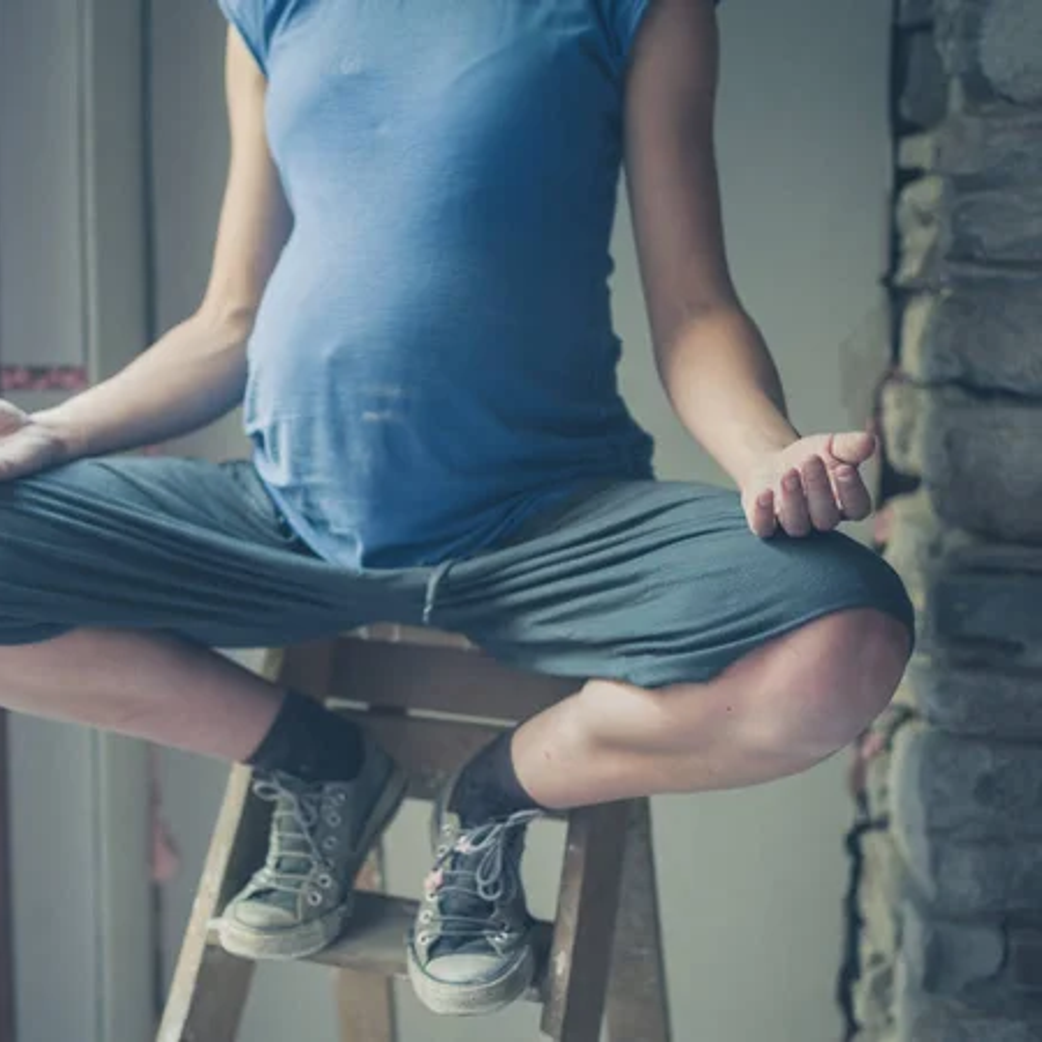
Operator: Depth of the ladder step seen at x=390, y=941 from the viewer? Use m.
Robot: ~1.972 m
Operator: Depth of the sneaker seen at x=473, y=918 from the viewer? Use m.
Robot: ~1.924 m
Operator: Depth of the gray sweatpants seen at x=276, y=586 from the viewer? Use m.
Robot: ~1.923 m
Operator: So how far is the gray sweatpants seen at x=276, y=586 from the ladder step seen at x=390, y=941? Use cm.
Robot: ~32.4 cm
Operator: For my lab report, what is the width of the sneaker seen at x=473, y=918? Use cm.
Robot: ~9.7 cm
